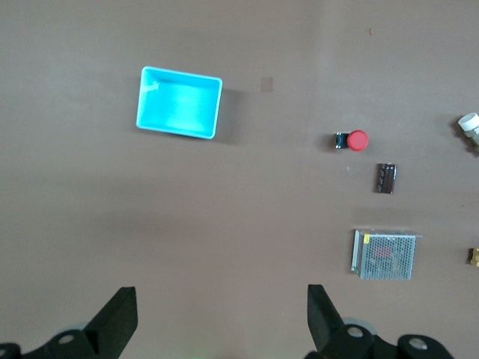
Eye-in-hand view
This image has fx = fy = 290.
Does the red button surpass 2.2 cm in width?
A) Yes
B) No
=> A) Yes
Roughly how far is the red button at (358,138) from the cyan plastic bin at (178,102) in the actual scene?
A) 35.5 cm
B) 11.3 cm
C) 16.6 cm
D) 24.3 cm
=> A) 35.5 cm
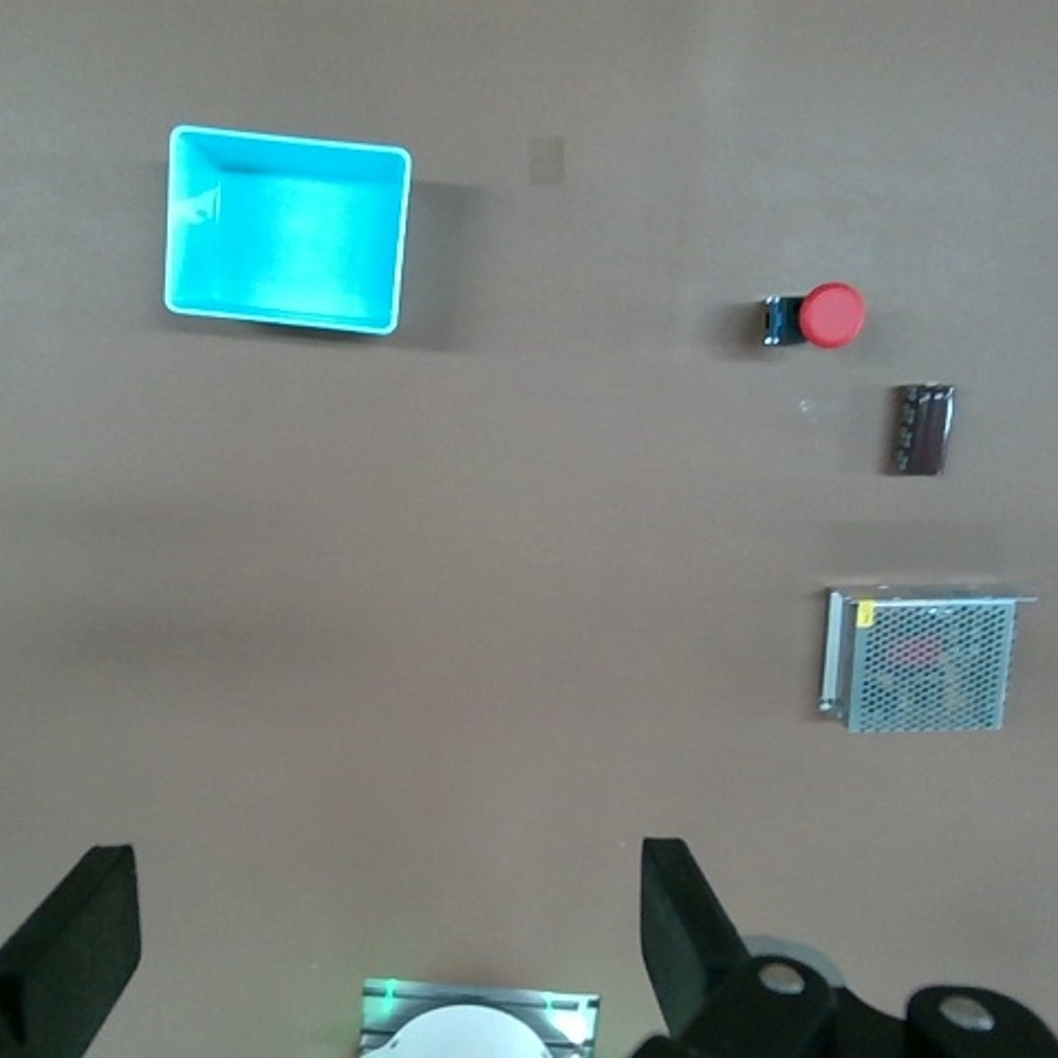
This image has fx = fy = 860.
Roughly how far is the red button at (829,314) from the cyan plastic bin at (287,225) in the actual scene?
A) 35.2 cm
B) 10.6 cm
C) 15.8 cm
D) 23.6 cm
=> A) 35.2 cm
